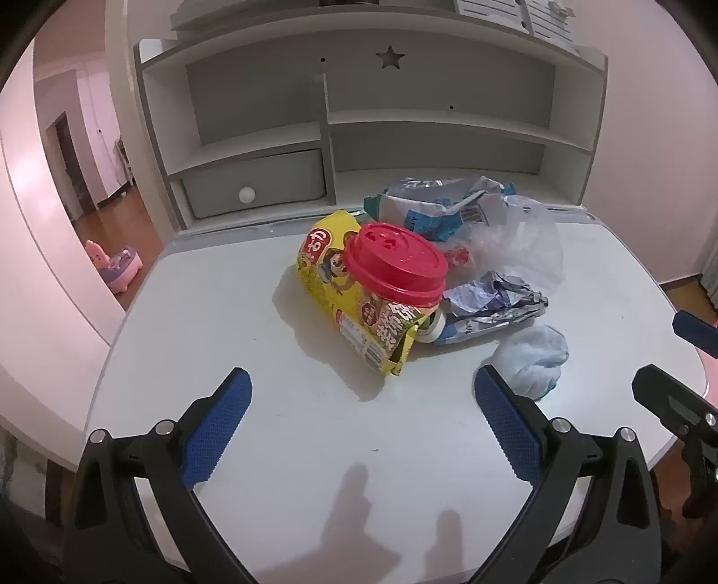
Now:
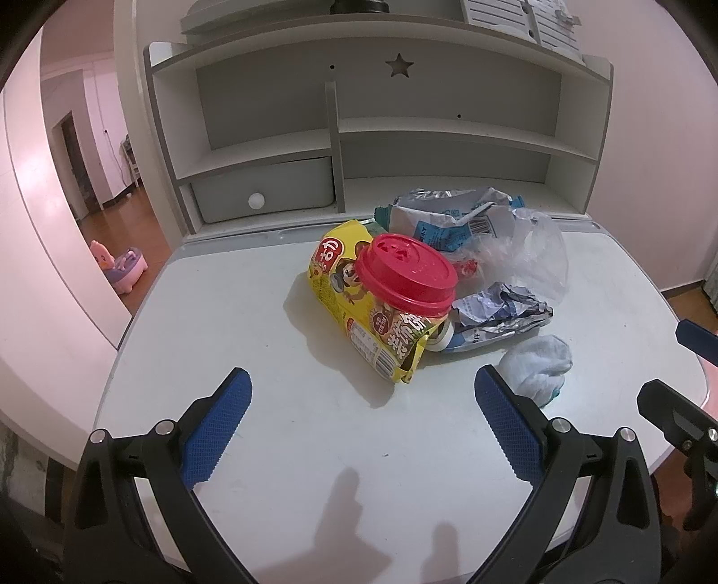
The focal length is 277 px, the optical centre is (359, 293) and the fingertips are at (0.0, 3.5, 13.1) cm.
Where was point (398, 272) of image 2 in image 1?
[386, 261]
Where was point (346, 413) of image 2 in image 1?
[337, 407]
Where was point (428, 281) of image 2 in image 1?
[417, 270]
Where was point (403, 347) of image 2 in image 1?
[391, 338]
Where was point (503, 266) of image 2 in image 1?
[495, 255]
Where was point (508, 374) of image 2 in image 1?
[502, 366]
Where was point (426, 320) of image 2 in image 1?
[415, 310]
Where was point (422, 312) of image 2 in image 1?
[411, 302]
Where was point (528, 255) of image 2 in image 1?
[521, 244]
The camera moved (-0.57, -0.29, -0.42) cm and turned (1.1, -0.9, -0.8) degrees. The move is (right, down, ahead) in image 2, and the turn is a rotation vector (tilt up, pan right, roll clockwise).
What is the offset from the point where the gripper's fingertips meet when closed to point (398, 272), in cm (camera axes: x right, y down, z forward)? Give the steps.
In image 1: (386, 261)
Lens distortion: small
Corrected for the turn = (386, 261) rotated by (-1.1, 0.9, 0.8) degrees = (391, 267)
Disparity in x = 391 - 398 = -7 px, too small to triangulate
Depth by eye ~ 18.3 cm
Right of the camera = (x - centre x) * depth / focal length = (398 - 359) * 18.3 / 277 = 2.6 cm
Down from the camera = (y - centre y) * depth / focal length = (272 - 293) * 18.3 / 277 = -1.4 cm
From the fingertips = (right, down, depth) - fingertips = (2.6, -1.4, 18.3) - (0.0, 3.5, 13.1) = (2.6, -4.9, 5.2) cm
Between the fingers? no
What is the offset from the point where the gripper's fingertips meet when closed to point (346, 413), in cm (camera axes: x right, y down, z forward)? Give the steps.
In image 1: (337, 407)
Lens distortion: small
Corrected for the turn = (337, 407) rotated by (-1.1, 0.9, 0.8) degrees = (340, 413)
Disparity in x = 340 - 346 = -6 px, too small to triangulate
Depth by eye ~ 19.3 cm
Right of the camera ~ -1.0 cm
Down from the camera ~ 8.9 cm
From the fingertips = (right, down, depth) - fingertips = (-1.0, 8.9, 19.3) - (0.0, 3.5, 13.1) = (-1.0, 5.4, 6.2) cm
Between the fingers? no
